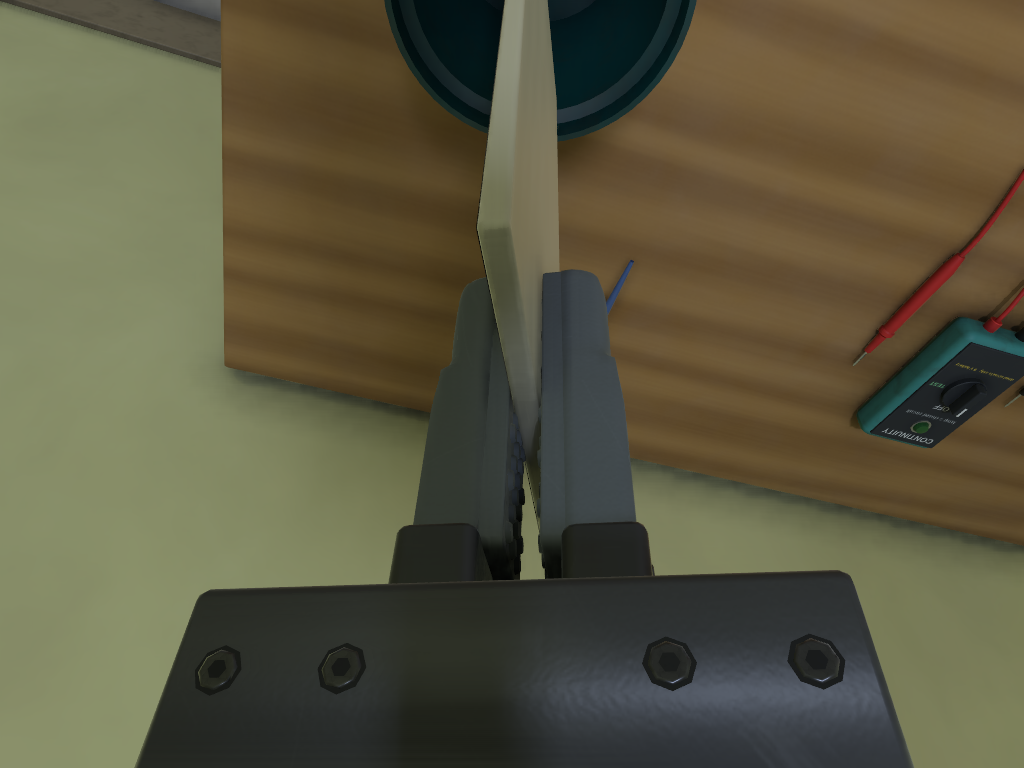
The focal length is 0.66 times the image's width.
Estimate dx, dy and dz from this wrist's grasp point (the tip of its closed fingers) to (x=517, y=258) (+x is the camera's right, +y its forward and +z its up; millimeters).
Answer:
(-4, -44, 1)

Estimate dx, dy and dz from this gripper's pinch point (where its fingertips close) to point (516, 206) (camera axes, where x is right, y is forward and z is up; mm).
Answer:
(-4, -41, 8)

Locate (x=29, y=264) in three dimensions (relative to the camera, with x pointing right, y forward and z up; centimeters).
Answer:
(-42.4, 59.8, 10.5)

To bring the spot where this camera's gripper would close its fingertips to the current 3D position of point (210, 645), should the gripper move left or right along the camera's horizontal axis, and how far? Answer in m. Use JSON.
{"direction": "left", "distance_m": 0.035}

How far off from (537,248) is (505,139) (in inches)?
1.14

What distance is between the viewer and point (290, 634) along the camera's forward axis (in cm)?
7.0

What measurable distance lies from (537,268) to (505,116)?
1.07 inches

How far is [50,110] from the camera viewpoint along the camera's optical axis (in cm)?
74.0

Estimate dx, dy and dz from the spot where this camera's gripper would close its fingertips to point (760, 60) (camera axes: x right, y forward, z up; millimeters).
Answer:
(131, 242, 162)

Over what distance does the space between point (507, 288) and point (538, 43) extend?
0.109m

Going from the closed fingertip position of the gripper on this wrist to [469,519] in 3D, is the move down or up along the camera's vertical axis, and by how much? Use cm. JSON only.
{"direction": "down", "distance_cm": 3.2}

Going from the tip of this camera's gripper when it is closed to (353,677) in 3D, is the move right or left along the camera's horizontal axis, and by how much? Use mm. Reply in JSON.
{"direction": "left", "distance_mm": 20}

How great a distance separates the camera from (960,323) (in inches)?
19.27

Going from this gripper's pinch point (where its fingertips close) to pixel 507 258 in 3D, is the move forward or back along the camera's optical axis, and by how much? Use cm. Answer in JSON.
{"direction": "back", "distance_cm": 4.7}

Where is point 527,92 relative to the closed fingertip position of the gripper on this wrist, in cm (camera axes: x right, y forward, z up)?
(-0.2, -0.9, 3.7)

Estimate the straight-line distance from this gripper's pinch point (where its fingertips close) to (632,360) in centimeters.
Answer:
42.5

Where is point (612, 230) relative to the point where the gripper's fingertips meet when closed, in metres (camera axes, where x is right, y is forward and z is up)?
(0.063, 0.326, 0.088)

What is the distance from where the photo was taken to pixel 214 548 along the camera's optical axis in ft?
1.592

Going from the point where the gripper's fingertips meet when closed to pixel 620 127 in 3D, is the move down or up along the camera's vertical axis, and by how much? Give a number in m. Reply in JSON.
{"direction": "up", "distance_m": 0.137}

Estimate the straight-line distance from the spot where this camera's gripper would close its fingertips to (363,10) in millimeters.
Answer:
307
